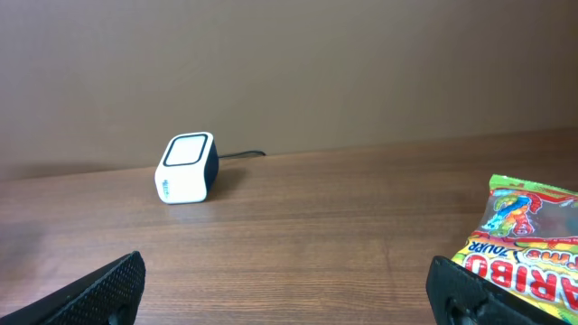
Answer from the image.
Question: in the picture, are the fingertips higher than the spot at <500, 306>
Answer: Yes.

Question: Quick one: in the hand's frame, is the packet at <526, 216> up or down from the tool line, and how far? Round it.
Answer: Down by 10 centimeters.

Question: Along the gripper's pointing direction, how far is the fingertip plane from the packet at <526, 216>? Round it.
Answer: Around 17 centimeters.

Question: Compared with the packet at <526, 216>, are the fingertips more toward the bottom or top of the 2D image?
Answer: Bottom.

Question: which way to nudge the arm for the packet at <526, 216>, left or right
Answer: Right.

